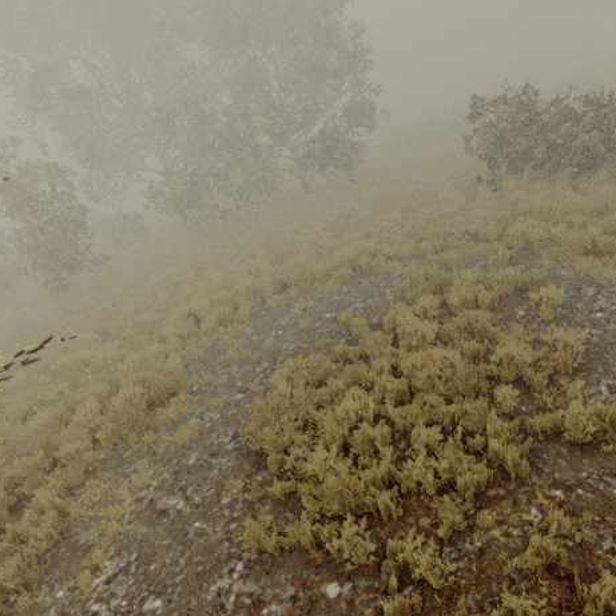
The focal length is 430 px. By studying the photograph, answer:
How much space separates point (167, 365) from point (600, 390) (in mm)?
8526

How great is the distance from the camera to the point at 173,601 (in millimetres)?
4959

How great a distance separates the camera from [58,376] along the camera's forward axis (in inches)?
462

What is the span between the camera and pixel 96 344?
41.3 ft

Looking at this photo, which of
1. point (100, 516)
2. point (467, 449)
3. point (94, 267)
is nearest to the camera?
point (467, 449)

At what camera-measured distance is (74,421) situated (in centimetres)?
879

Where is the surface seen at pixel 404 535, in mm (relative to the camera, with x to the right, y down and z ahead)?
(1143, 2673, 4822)

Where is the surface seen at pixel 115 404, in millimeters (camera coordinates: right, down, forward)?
(-3704, 1895, 8520)

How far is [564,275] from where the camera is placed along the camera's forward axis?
9.31 m

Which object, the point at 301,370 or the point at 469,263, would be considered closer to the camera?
the point at 301,370

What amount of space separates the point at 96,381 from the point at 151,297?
7.07 meters

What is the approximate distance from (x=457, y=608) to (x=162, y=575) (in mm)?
3588

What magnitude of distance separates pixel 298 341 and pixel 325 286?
314 centimetres

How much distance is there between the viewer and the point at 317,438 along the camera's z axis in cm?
680

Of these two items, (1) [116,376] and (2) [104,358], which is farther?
(2) [104,358]

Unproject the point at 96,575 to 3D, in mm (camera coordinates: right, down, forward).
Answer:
(-2748, 3522, 5652)

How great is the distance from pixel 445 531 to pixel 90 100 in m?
24.8

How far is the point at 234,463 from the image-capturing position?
6864 mm

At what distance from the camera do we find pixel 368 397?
693cm

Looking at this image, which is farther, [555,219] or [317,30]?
[317,30]

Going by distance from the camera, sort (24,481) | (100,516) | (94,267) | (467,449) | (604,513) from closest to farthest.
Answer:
(604,513) < (467,449) < (100,516) < (24,481) < (94,267)

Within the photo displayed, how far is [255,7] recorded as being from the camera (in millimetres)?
19806

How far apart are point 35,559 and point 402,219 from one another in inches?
538
